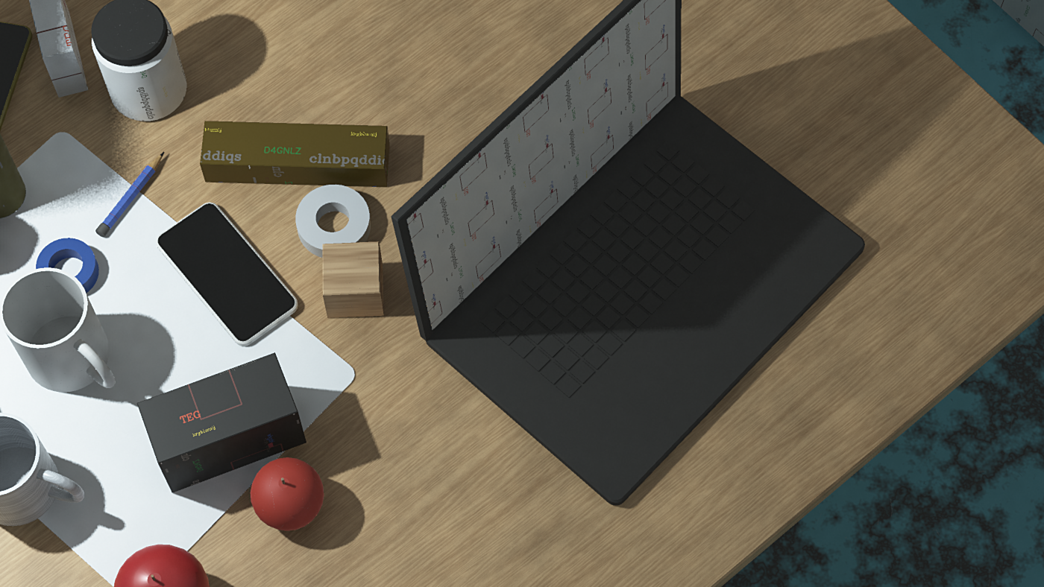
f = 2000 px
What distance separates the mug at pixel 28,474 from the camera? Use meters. 1.72 meters.
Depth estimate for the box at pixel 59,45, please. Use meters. 1.91 meters.
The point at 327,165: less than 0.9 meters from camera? No.
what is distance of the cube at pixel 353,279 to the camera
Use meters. 1.83 meters.
